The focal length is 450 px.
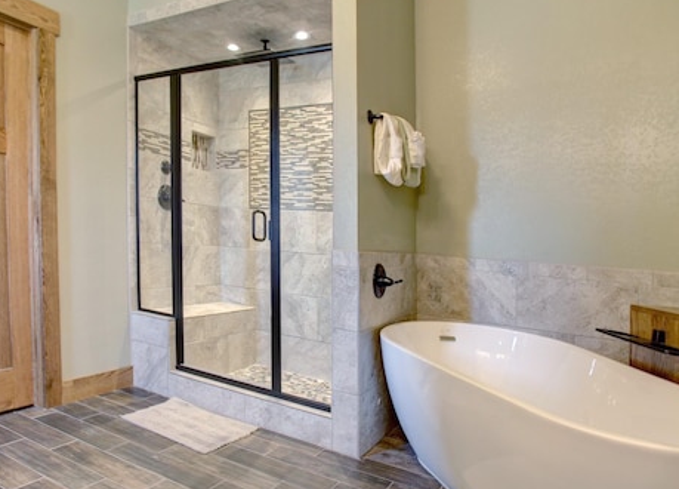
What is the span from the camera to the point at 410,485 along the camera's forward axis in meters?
1.89

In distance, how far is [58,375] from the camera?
2445mm

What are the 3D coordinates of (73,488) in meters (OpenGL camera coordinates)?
(-1.09, -0.99, -1.65)

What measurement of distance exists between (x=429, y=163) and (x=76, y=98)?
221 centimetres

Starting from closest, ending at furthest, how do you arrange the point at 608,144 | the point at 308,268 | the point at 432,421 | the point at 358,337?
1. the point at 432,421
2. the point at 358,337
3. the point at 608,144
4. the point at 308,268

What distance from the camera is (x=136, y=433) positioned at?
86.0 inches

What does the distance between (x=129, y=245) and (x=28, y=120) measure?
0.94 meters

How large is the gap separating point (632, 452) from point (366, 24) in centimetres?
204

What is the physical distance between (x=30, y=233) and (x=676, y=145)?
11.3 feet

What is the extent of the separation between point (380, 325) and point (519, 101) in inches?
58.9

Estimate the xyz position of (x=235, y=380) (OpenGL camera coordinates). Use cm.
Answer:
(-64, -83, -263)

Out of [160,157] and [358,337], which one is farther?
[160,157]

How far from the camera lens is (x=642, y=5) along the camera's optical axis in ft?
8.28

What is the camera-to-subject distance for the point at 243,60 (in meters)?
2.49

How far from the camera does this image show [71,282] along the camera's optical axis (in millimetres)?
2559

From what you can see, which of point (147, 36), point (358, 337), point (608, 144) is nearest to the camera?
point (358, 337)

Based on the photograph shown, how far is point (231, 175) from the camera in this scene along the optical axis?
13.1ft

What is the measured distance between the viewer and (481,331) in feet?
8.09

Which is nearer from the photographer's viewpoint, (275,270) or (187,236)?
(275,270)

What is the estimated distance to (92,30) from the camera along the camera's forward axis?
2.72 metres

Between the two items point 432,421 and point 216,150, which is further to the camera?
point 216,150

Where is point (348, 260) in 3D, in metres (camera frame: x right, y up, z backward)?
(0.03, -0.08, -2.20)

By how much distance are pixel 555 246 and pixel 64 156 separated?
2.88 m
